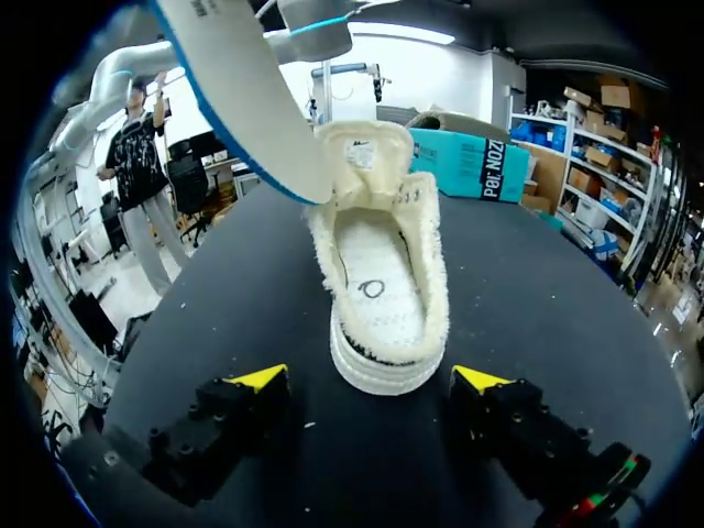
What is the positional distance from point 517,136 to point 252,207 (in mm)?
3627

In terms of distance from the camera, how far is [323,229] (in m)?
0.15

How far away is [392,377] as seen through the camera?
0.383 feet

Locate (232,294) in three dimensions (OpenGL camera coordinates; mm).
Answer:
(-138, -14, -209)

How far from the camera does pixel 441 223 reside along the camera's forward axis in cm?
34.0

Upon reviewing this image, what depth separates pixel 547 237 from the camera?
0.33 metres

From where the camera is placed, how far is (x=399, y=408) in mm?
126

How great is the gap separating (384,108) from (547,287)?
10.843ft

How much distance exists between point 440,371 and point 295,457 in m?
0.11

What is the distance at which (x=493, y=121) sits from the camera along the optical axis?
8.624ft

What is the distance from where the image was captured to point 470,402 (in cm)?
7.7

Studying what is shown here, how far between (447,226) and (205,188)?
2.53 meters

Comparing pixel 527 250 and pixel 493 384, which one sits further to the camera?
pixel 527 250

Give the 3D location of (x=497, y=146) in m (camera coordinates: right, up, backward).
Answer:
(0.287, 0.295, -0.385)

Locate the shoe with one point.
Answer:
(380, 297)

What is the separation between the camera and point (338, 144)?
178 mm

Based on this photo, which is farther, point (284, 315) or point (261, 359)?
point (284, 315)

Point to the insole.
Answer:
[237,94]
